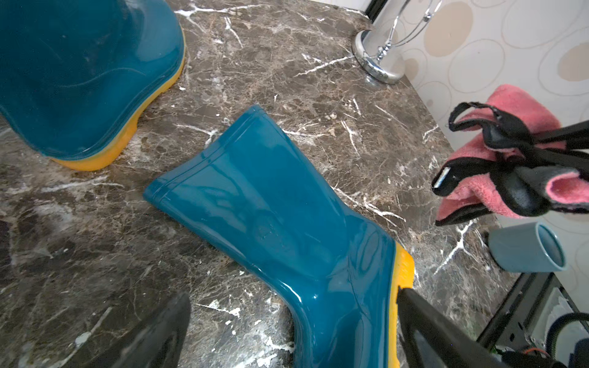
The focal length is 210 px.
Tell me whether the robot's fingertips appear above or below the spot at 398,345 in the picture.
above
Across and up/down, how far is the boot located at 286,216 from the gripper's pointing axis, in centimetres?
left by 0.6 cm and down by 5.6 cm
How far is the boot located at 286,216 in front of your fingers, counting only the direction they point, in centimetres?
approx. 14.0 cm
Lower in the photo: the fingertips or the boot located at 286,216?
the fingertips
